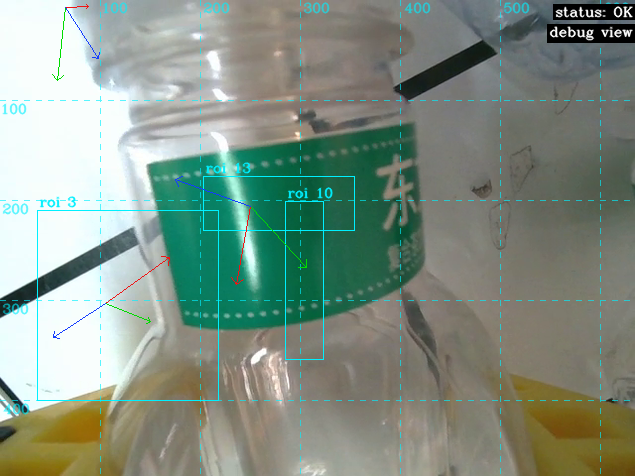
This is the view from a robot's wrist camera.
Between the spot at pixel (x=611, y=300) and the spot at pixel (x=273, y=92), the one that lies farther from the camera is the spot at pixel (x=611, y=300).
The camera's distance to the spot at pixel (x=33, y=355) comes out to 95 mm.
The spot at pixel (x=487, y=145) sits 86 mm from the camera.
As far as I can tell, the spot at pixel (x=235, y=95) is 68 mm from the camera.
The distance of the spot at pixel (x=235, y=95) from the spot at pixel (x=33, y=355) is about 81 mm.
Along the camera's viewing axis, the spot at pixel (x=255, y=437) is 74 mm out.
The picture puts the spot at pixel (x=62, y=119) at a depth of 81 mm.
